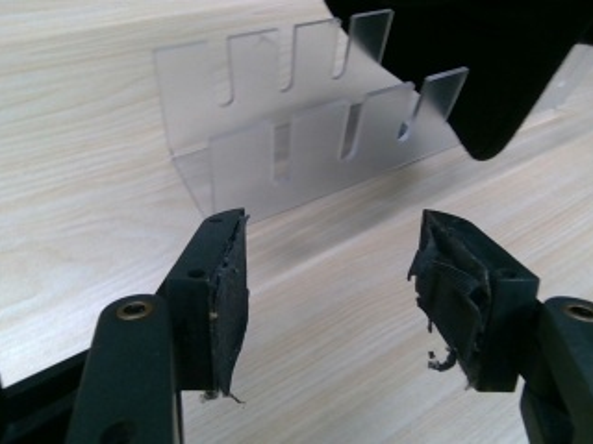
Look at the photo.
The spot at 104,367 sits 2 inches from the camera.
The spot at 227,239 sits 4 inches from the camera.
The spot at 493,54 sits 8 inches from the camera.
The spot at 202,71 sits 8 inches from the camera.
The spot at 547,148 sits 11 inches from the camera.
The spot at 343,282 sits 8 inches from the camera.
